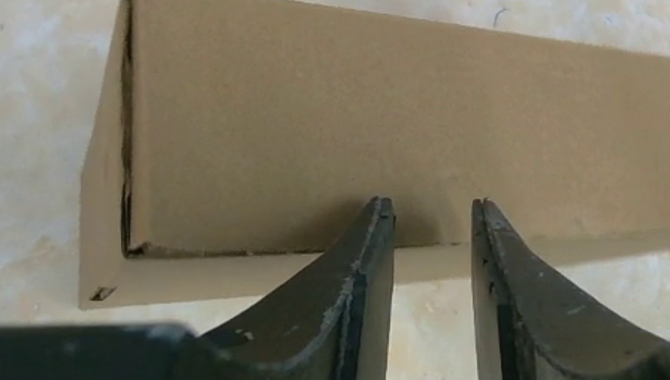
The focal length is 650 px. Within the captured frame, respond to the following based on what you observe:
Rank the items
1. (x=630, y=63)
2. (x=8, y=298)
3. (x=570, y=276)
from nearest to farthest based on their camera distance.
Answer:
(x=630, y=63)
(x=8, y=298)
(x=570, y=276)

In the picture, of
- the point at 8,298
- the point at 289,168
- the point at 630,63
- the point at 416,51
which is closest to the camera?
the point at 289,168

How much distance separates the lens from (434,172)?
15.9 centimetres

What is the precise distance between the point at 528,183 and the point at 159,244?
0.095 meters

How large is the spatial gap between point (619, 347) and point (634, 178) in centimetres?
13.5

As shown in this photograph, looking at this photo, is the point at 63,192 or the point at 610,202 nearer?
the point at 610,202

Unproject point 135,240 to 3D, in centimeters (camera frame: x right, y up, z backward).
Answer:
(-3.6, -0.9, -12.8)

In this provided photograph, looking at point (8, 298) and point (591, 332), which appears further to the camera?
point (8, 298)

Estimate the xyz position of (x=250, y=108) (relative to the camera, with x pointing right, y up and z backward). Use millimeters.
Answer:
(-18, 18, -144)

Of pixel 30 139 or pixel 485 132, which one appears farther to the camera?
pixel 30 139

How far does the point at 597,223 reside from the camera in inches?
6.97

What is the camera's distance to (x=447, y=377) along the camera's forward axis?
0.353 meters

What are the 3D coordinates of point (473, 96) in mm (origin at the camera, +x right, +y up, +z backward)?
(37, 25, -170)

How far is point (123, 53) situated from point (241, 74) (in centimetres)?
2.4

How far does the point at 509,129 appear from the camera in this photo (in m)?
0.172

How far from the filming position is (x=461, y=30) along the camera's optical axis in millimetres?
174

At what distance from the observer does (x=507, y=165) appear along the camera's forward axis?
16.9cm

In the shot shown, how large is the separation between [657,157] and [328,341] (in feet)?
0.516

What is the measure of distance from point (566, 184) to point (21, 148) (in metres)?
0.235

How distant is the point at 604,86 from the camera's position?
0.630 ft

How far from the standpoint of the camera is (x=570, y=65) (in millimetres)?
188

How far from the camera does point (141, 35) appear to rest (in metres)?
0.140

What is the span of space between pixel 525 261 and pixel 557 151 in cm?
8.2
